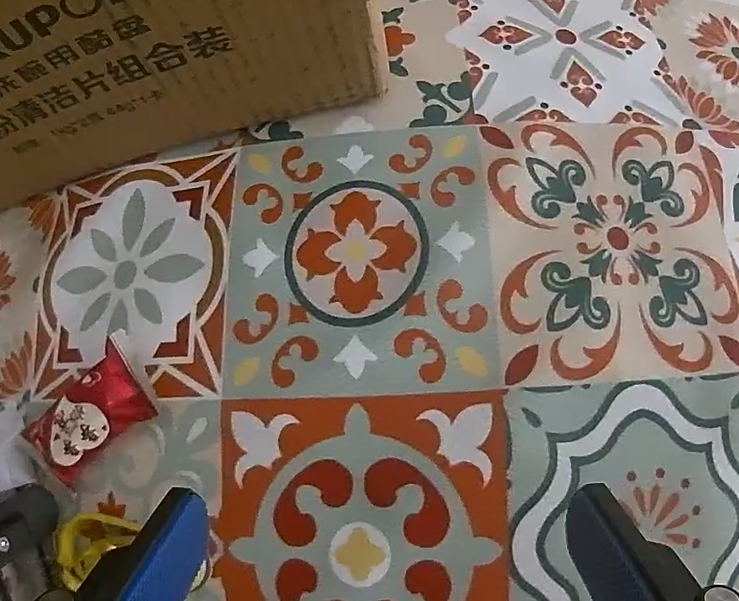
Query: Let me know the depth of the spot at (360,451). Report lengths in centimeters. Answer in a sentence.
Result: The range from the camera to the spot at (360,451) is 16.2 cm.
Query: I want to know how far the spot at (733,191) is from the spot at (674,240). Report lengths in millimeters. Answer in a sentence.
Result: The vector from the spot at (733,191) to the spot at (674,240) has a length of 40 mm.
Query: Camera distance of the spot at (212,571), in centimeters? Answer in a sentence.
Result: From the lens, the spot at (212,571) is about 15.6 cm away.
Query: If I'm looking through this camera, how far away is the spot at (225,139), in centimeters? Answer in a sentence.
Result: The camera is separated from the spot at (225,139) by 20.7 cm.
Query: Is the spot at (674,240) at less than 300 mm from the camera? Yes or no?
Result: Yes.
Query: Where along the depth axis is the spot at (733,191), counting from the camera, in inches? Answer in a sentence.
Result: Measured from the camera, the spot at (733,191) is 6.7 in away.
